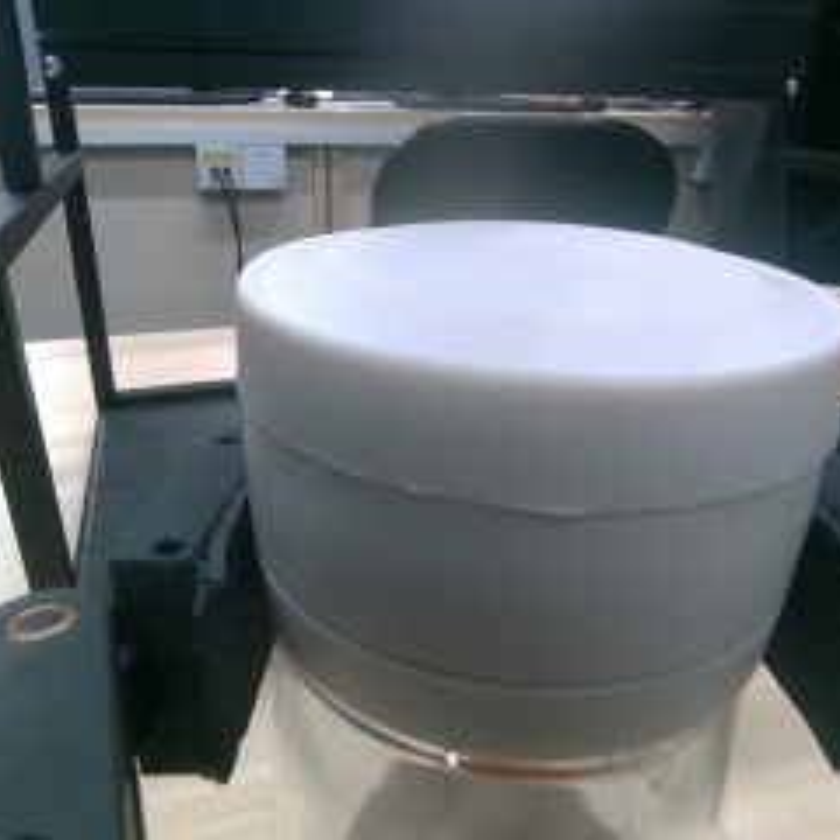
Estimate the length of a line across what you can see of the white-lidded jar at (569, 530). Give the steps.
Physical size ≈ 5.1 cm
Edge pixels: (257, 530), (806, 530)
Size in pixels = 806 - 257 = 549 px
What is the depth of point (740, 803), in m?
0.24
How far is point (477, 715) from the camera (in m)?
0.07
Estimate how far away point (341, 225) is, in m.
1.81
